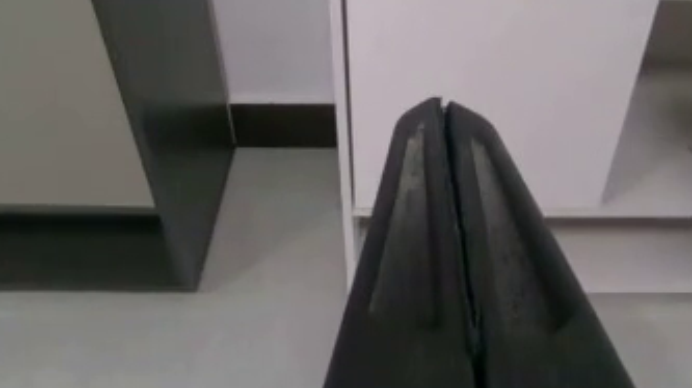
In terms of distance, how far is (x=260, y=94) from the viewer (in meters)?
0.865

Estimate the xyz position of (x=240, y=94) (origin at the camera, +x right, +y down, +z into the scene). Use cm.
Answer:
(-13.3, -12.7, 86.7)

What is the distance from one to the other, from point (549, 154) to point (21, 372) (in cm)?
54.0

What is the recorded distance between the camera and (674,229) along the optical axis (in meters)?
0.727

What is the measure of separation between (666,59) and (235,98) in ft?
1.728

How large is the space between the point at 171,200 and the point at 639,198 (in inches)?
17.47

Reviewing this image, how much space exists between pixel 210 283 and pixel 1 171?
23.9 cm

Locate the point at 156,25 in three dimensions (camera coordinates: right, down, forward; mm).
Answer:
(-167, -150, 608)

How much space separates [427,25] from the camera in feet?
1.629

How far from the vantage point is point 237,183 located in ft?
2.851

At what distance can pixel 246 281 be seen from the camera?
75.4cm

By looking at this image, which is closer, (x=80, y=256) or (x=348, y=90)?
(x=348, y=90)

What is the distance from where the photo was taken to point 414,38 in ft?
1.654

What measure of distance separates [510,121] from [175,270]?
14.64 inches

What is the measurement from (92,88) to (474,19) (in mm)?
307

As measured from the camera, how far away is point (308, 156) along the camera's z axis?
2.958 feet

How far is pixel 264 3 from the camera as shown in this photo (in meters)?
0.778

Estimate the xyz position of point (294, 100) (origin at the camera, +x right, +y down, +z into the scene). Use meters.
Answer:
(-0.065, -0.120, 0.868)

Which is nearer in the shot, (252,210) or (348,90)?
(348,90)

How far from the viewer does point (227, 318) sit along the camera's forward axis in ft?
2.359
